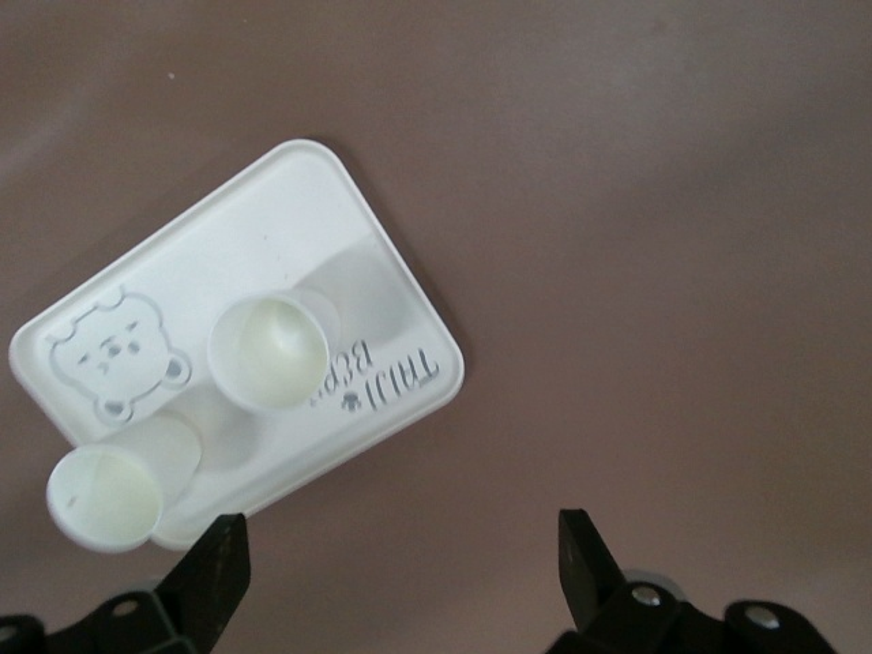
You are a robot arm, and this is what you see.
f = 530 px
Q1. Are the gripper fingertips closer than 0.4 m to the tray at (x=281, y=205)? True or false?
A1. True

